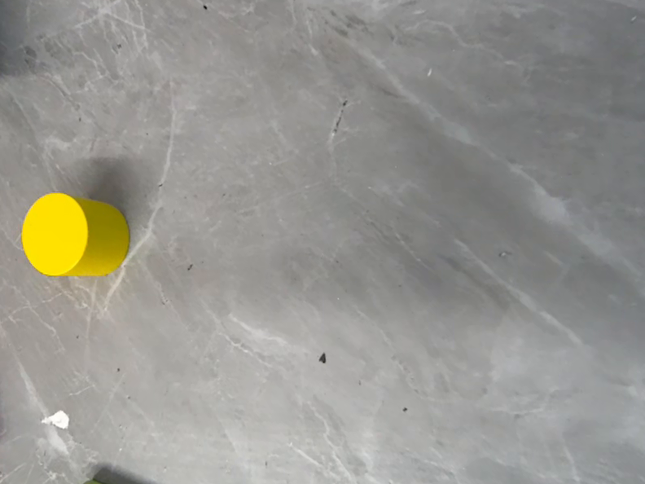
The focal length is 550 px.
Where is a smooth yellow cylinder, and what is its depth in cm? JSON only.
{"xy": [75, 235], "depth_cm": 20.8}
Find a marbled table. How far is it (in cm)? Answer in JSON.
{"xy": [616, 199], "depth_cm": 18.8}
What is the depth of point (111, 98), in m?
0.242
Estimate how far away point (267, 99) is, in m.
0.223
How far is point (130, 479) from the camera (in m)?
0.232
